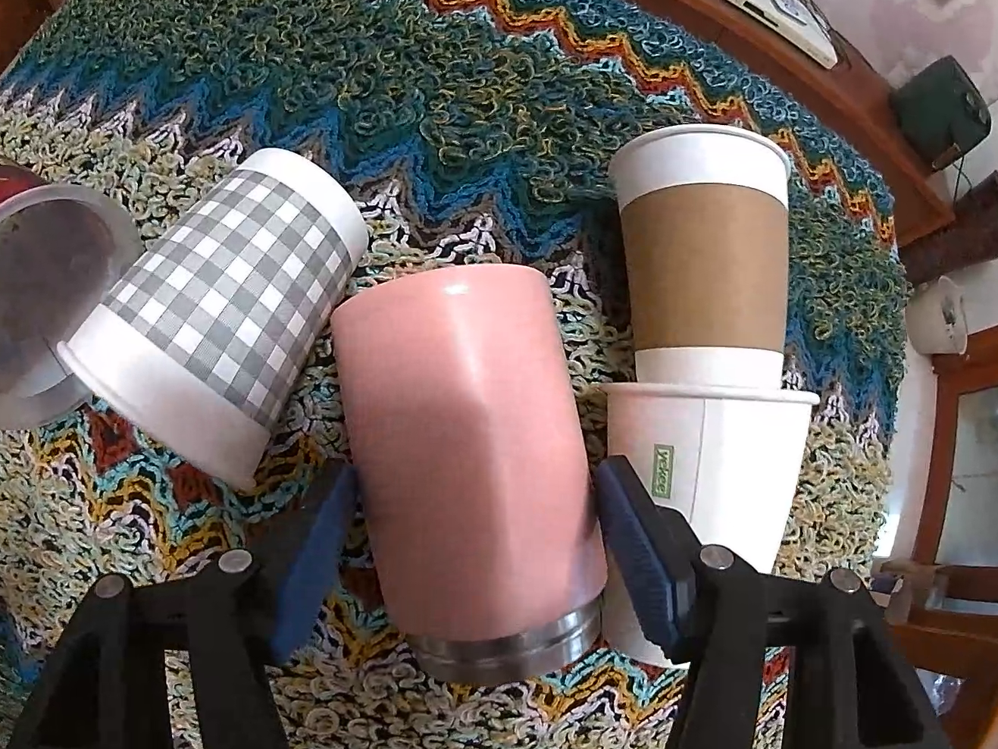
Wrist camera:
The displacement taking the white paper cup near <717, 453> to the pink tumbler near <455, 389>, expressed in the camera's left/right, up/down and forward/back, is 65 mm to the left, 18 mm up and 6 mm back.
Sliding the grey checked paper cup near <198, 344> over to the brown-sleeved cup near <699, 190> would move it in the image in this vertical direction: up.
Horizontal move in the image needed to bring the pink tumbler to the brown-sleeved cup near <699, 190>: right.
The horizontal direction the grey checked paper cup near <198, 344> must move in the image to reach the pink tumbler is right.
